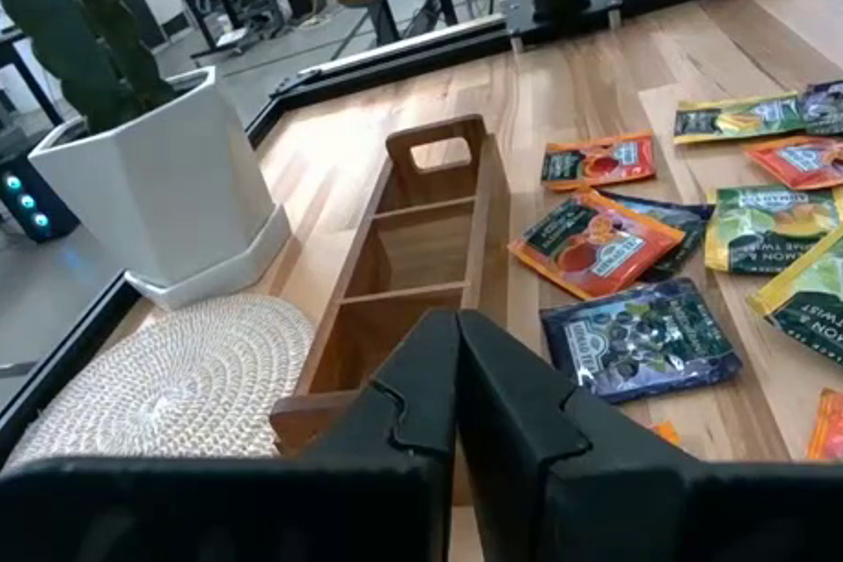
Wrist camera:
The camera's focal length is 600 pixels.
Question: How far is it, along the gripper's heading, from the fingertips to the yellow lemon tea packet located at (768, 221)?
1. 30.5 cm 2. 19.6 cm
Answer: 2.

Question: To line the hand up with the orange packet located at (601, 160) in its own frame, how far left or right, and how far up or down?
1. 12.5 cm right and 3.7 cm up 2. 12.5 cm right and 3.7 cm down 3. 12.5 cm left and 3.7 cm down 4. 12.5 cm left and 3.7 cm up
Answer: 2.

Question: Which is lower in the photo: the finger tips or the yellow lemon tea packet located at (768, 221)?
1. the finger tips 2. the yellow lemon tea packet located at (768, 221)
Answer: 1.

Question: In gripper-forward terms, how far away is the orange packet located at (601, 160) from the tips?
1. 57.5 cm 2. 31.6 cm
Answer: 2.

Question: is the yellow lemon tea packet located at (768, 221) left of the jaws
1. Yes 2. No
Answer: 2.

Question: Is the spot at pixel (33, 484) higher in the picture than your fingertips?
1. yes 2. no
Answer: 2.

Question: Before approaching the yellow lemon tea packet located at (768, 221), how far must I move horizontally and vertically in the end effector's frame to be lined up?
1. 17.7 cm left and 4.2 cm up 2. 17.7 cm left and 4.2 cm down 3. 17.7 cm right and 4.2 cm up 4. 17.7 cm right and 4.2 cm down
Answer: 4.

